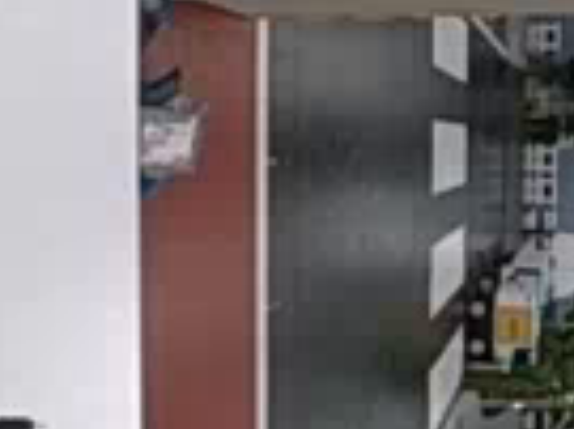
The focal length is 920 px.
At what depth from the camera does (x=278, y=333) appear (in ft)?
11.159

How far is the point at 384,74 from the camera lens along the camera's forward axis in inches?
198.76

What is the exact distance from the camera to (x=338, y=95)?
4156 mm

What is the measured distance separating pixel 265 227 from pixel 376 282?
1.795 m

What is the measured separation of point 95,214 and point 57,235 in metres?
0.039

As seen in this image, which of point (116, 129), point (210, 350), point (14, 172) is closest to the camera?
point (14, 172)

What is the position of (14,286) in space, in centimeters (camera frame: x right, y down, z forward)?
(-12.7, 3.4, 45.5)

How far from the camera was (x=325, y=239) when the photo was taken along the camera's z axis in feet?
13.114

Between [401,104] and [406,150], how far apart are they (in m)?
0.350

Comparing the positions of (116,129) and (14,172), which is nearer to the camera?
(14,172)

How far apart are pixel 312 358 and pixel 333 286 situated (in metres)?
0.399

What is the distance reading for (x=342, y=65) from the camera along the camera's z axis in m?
4.198

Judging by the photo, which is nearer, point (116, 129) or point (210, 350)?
point (116, 129)

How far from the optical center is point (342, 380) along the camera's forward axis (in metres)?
4.302

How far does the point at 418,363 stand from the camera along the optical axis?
6155mm

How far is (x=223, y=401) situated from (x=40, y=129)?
251.5 centimetres

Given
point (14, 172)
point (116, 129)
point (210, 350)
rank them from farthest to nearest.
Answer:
point (210, 350) → point (116, 129) → point (14, 172)

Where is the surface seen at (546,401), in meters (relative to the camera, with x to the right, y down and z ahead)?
(2.454, 1.765, 8.486)

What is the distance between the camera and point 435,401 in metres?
6.981

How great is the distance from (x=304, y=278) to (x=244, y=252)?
67.8cm

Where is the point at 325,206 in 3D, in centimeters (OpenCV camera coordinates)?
(17.7, -3.8, 398.7)

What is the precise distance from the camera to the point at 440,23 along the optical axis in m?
6.793
